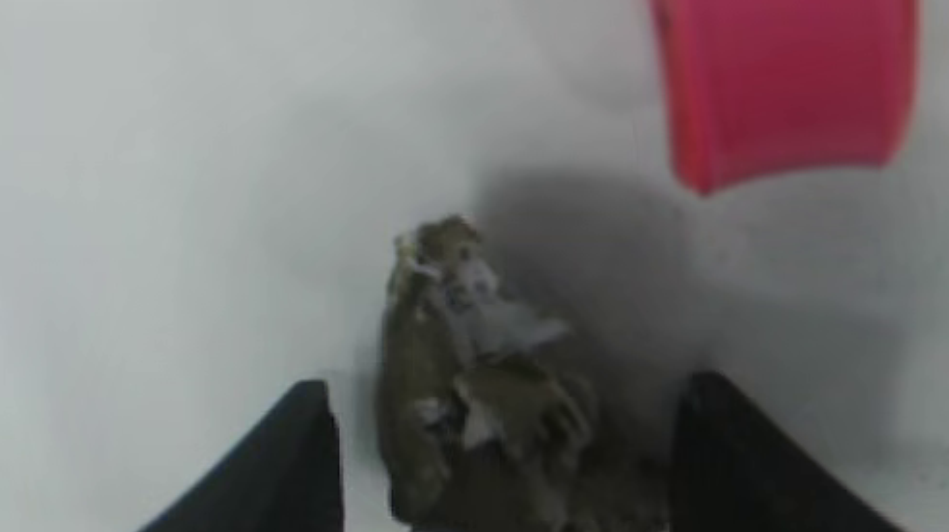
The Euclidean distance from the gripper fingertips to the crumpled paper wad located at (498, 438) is 1.8 centimeters.
